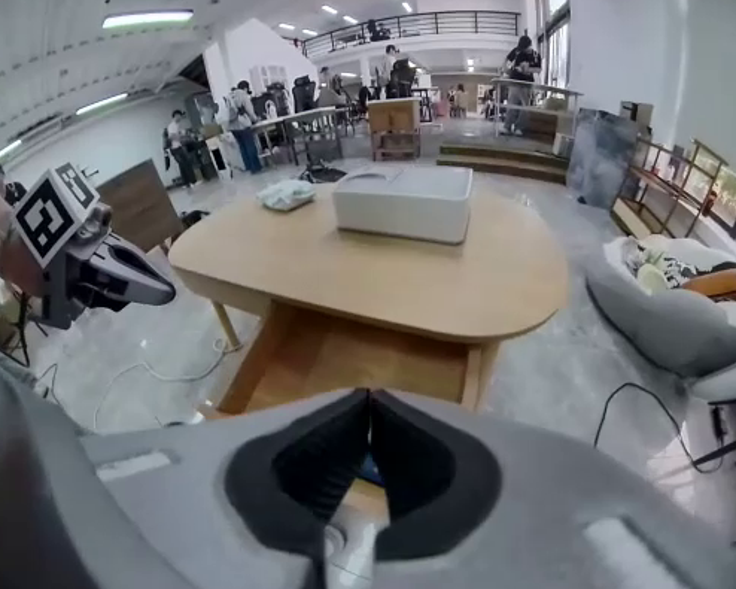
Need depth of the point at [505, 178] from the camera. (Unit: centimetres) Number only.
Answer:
198.0
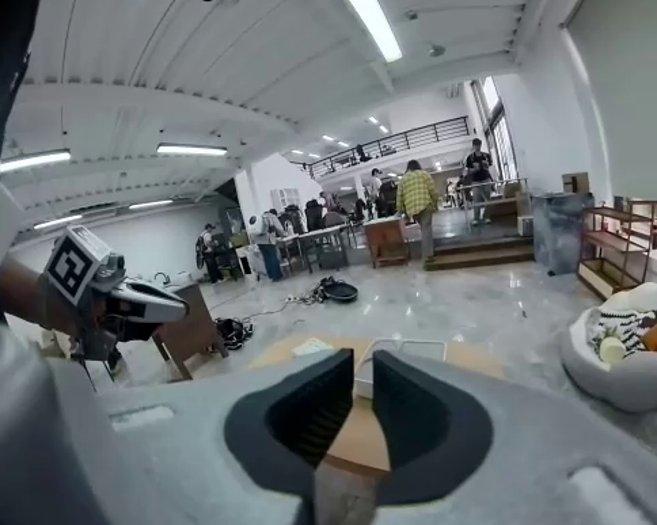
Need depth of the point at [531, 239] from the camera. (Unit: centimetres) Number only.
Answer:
197.6
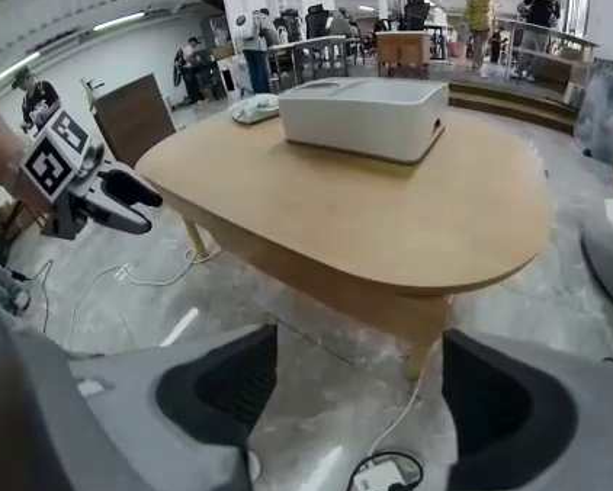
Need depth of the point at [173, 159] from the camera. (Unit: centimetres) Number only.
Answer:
49.6
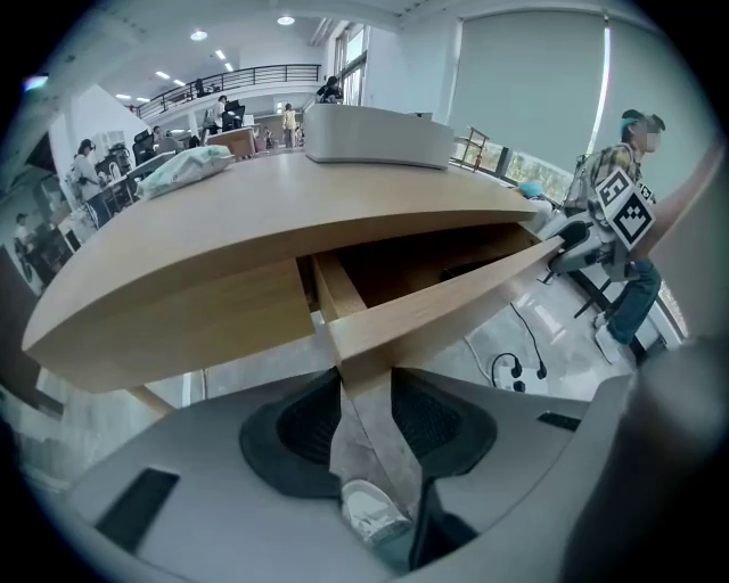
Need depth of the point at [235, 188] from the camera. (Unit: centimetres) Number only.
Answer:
13.0
